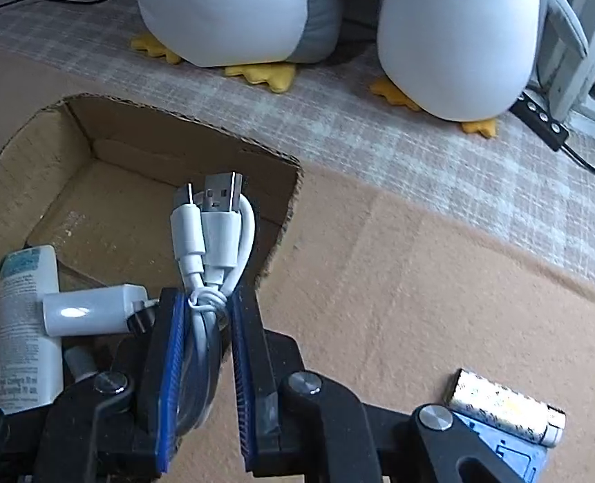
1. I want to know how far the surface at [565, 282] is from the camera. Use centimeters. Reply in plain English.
In camera coordinates, the surface at [565, 282] has a depth of 25.0 centimeters.
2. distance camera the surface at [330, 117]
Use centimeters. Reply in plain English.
The surface at [330, 117] sits 30.7 centimeters from the camera.
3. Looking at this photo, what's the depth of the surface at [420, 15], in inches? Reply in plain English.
Looking through the camera, the surface at [420, 15] is about 9.4 inches away.
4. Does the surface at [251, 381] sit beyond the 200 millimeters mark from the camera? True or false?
False
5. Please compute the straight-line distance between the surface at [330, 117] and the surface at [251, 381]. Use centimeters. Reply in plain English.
The surface at [330, 117] and the surface at [251, 381] sit about 25.9 centimeters from each other.
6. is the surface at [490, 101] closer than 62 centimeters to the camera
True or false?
True
